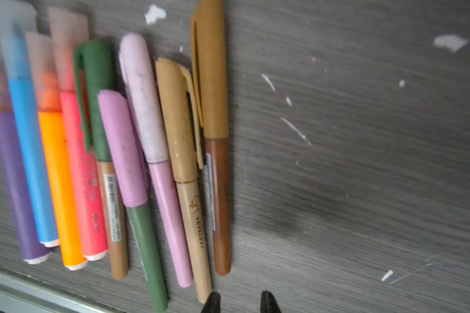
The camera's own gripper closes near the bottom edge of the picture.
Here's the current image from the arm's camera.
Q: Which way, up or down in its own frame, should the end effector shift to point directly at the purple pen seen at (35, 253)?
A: down
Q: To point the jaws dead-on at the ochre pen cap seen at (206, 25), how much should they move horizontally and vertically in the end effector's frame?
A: left: 1.8 cm / up: 10.0 cm
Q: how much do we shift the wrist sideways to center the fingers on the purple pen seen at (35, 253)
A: left: 14.5 cm
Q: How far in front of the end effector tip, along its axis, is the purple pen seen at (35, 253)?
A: 4.9 cm
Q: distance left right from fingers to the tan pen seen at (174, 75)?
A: left: 3.6 cm
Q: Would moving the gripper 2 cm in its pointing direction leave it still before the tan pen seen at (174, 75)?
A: yes
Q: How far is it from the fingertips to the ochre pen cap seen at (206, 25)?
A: 11.4 cm
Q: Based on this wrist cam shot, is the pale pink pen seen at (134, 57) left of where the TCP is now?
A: yes
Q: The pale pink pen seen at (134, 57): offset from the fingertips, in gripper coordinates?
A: left: 5.5 cm / up: 8.8 cm / forward: 5.6 cm
